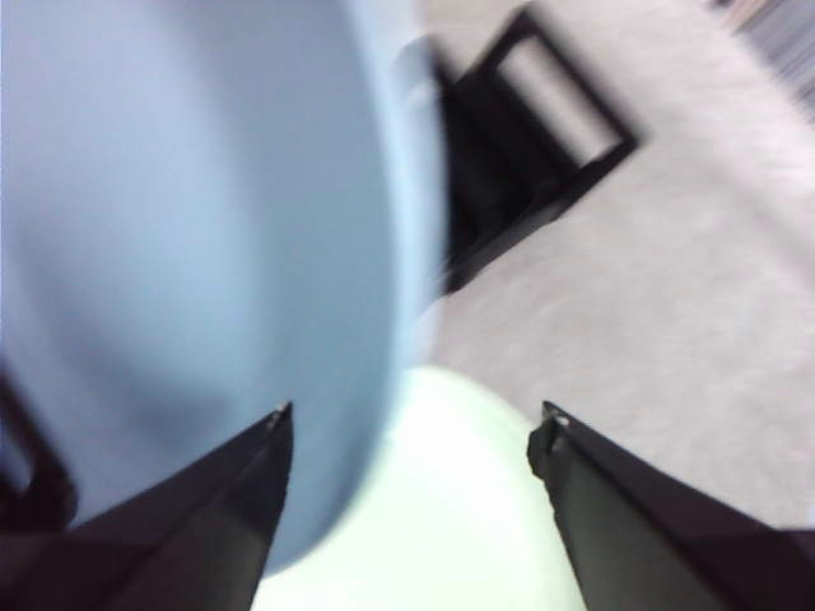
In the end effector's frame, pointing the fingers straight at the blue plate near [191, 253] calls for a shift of 0.061 meters left and 0.030 meters up.
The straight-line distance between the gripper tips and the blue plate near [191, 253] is 0.078 meters.
